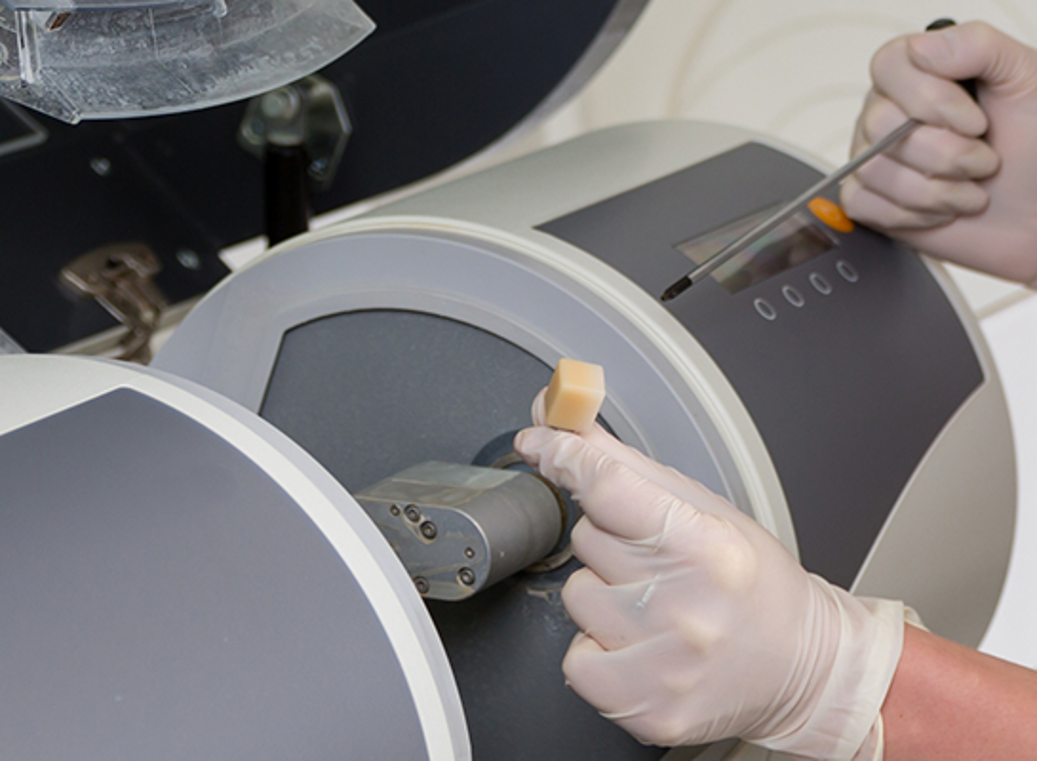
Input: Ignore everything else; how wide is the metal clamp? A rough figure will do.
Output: Approximately 0.05m.
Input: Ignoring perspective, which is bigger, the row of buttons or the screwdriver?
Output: That would be the screwdriver.
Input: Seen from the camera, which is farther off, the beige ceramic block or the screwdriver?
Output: That's the screwdriver.
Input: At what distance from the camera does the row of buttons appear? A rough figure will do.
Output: Around 0.97m.
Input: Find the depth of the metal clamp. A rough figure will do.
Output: Looks like 1.23m.
